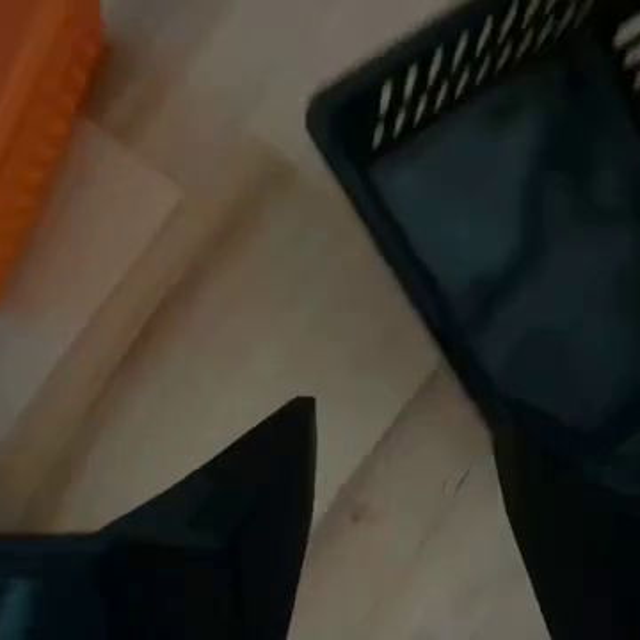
[request] In the wrist camera, up or down from the end effector centerline, how far is the black basket seen at 589,265 (centimetres)? Round it. Don't use digits.
[reply] Up by one centimetre
[request] Figure out whether the black basket seen at 589,265 lies left or right of the hand.
[reply] Right
[request] By how much should the gripper move forward to bring its tips level with the black basket seen at 589,265 (centimetres)? Round it. Don't use digits.
[reply] Eight centimetres
